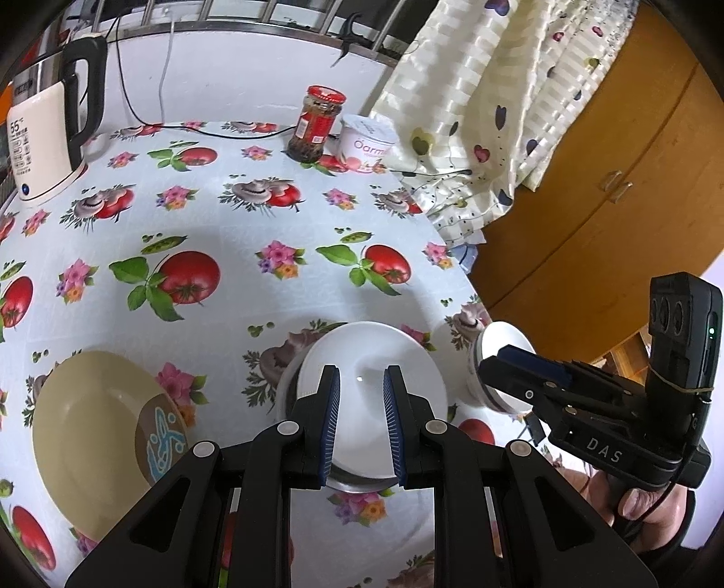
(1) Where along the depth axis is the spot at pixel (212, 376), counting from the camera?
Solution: Approximately 0.203 metres.
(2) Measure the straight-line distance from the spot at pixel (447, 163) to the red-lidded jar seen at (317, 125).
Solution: 0.370 metres or so.
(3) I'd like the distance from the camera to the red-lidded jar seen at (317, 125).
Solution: That's 0.379 metres.
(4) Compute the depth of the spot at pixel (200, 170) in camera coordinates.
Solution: Close to 0.330 metres.
